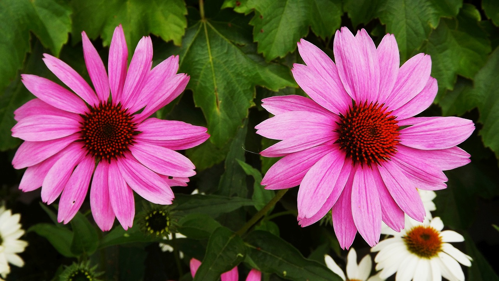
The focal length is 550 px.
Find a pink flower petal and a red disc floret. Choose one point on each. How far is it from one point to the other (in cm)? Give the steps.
Pink flower petal: at (367, 205), depth ≈ 24.3 cm
Red disc floret: at (368, 133), depth ≈ 25.7 cm
Gap across the image ≈ 3.2 cm
Depth gap = 25.7 − 24.3 = 1.4 cm
Distance = √(gap across the image² + depth gap²) = √(3.2² + 1.4²) = 3.5 cm
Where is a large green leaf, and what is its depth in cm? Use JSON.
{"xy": [223, 78], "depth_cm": 32.9}
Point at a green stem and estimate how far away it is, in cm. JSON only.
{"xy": [262, 212], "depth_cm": 27.5}
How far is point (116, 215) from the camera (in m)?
0.253
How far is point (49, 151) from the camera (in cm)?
26.1
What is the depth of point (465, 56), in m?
0.348
